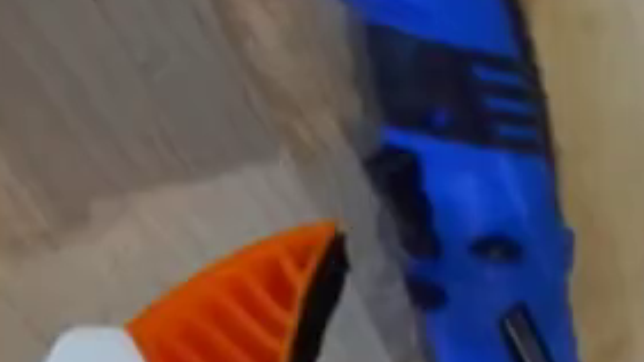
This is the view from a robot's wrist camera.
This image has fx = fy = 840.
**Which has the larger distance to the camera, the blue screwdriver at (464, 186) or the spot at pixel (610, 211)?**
I think the spot at pixel (610, 211).

